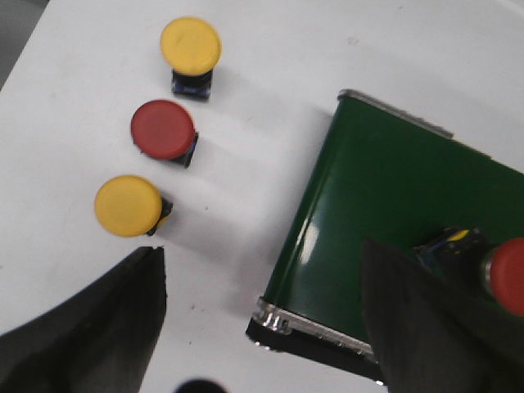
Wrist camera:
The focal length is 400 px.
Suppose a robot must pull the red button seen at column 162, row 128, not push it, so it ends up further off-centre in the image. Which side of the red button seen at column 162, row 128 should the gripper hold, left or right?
Left.
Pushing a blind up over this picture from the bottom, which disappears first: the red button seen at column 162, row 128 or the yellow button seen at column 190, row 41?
The red button.
